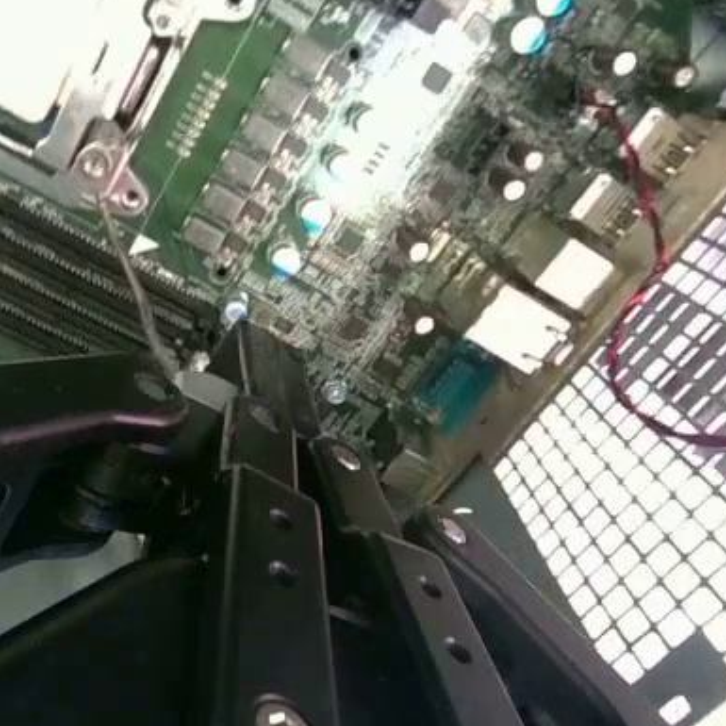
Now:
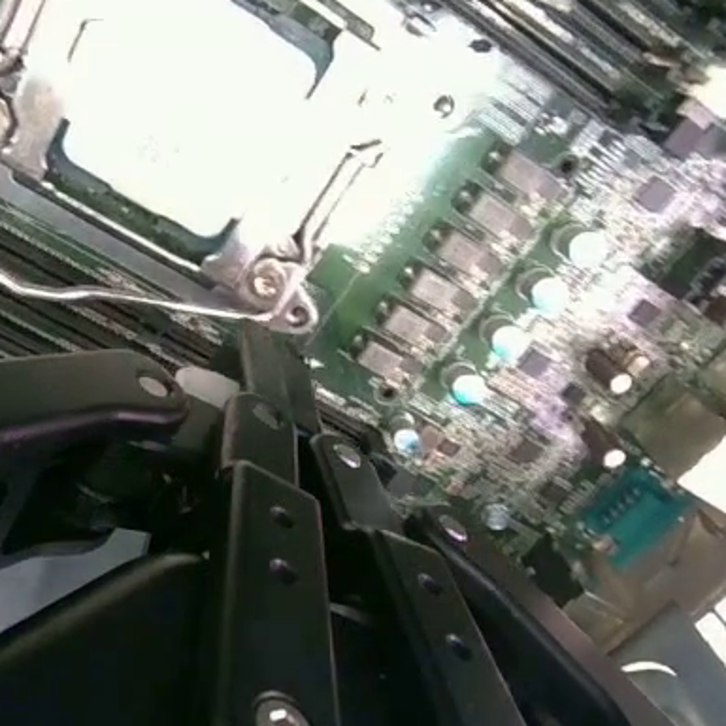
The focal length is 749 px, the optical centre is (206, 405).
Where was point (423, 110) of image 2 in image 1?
[217, 3]
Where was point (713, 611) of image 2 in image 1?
[507, 456]
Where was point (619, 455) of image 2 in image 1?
[428, 322]
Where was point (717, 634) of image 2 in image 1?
[505, 473]
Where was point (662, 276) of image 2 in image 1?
[453, 154]
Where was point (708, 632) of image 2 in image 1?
[499, 473]
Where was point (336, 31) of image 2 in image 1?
out of view
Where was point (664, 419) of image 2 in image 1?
[466, 288]
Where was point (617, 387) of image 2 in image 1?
[415, 255]
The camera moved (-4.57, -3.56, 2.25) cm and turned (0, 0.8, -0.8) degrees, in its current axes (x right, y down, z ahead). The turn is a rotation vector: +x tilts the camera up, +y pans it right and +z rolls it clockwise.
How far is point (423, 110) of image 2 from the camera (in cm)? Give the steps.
Match in image 1: (217, 3)
Lens distortion: small
With the camera's turn undone = (217, 3) rotated by (0, -0.8, 0.8) degrees = (212, 3)
Parallax in x = 212 - 423 = -211 px
Pixels from centre = 212 - 206 = 6 px
Depth = (focal length * move right - pixels from centre * move ahead) / parallax = (749 * (-4.57) - 6 * 2.25) / (-211) = (-3422.93 - 13.5) / (-211) = -3436.43 / (-211) = 16.3 cm
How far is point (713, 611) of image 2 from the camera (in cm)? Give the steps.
Match in image 1: (507, 456)
Lens distortion: too large to triangulate
Estimated depth: about 18.1 cm
